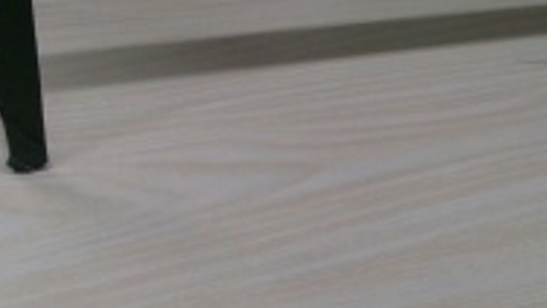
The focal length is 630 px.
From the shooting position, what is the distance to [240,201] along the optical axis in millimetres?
241

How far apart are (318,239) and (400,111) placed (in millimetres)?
117

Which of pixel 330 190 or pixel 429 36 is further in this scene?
pixel 429 36

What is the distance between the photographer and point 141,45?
1.194ft

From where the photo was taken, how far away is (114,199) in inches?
9.19

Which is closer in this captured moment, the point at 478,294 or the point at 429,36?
the point at 478,294

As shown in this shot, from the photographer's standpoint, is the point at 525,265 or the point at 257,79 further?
the point at 257,79

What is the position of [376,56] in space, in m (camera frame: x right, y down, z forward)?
(0.059, -0.056, 0.383)

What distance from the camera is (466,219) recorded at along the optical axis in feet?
0.81

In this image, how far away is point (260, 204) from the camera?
240mm

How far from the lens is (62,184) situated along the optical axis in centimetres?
23.7

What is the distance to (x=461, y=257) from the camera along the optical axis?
0.23 m

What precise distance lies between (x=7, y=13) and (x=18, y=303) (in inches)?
4.15

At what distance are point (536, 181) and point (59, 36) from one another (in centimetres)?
26.3

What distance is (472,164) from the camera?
0.936 ft

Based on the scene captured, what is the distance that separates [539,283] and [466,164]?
76 mm

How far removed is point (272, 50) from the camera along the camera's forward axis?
1.226 ft

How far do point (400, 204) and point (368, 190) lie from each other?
0.047 ft

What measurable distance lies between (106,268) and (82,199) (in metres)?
0.04

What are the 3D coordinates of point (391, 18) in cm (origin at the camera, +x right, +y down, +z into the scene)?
(7.8, -9.1, 44.5)

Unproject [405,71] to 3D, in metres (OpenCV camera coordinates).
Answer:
(0.073, -0.046, 0.367)
